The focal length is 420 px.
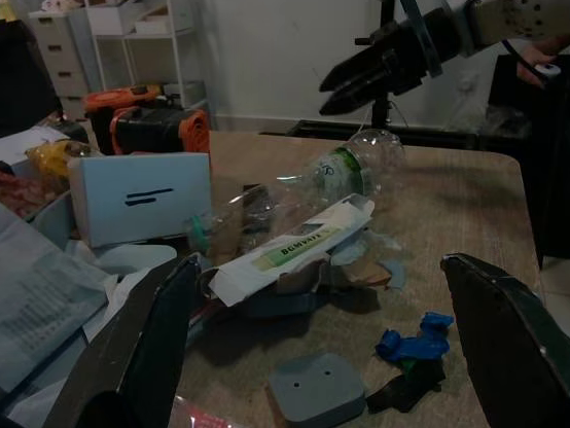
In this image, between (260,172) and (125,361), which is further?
(260,172)

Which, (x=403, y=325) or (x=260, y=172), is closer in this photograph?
(x=403, y=325)

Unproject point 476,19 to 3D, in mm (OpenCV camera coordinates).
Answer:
(177, -179, 383)

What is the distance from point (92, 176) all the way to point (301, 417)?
225 millimetres

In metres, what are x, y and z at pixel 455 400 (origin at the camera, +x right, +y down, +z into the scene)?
(0.094, 0.103, 0.230)

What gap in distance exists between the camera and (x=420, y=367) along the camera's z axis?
0.242 m

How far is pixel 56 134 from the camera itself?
491mm

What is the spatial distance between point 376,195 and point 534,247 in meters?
0.148

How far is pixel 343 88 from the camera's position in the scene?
0.437 m

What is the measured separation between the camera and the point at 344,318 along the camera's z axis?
0.287 meters

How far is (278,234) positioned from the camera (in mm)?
365

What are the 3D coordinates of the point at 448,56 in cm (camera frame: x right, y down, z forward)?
(15.7, -15.3, 40.3)

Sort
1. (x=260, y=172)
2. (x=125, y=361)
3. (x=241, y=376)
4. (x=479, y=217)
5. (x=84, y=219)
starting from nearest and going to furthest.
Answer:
(x=125, y=361), (x=241, y=376), (x=84, y=219), (x=479, y=217), (x=260, y=172)

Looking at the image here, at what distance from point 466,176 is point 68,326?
1.327 feet

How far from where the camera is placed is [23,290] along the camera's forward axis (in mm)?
254

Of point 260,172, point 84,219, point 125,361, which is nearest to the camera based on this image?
point 125,361

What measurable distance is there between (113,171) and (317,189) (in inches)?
6.63

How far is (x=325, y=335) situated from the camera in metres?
0.274

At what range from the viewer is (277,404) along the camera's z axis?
23.3cm

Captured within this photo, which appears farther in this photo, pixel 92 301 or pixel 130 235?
pixel 130 235

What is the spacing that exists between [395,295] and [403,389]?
0.263ft

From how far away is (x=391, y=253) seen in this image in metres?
0.315

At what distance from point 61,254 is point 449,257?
25.0 cm
